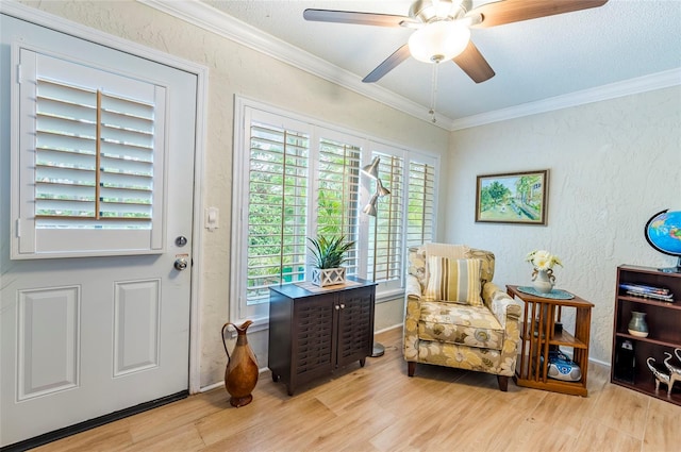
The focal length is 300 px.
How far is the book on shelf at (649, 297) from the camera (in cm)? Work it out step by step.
Edges: (626, 294), (673, 298)
Actual size ≈ 34.5 cm
Size in the image = √((673 − 626)² + (298 − 294)²) = 47 px
Distance from the camera = focal length × actual size / size in the image = 300 × 34.5 / 47 = 220.2 cm
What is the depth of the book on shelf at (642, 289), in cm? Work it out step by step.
Edges: (620, 285), (669, 291)
Actual size ≈ 37.9 cm
Size in the image = √((669 − 620)² + (291 − 285)²) = 49 px
Distance from the camera = focal length × actual size / size in the image = 300 × 37.9 / 49 = 232.0 cm
